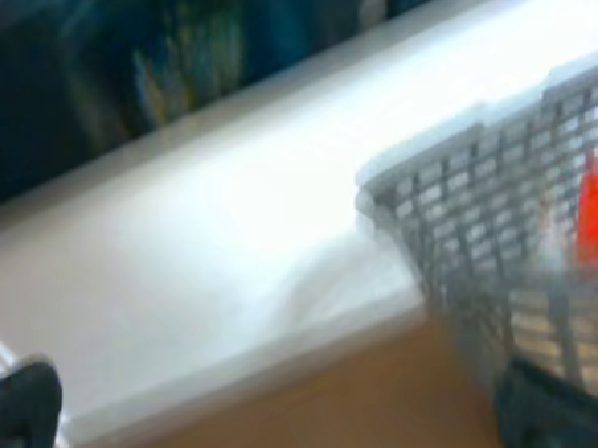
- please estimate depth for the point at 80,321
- 67.6cm
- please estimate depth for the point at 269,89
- 59.8cm
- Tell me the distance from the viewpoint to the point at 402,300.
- 71.1cm
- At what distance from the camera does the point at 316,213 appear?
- 64.9cm
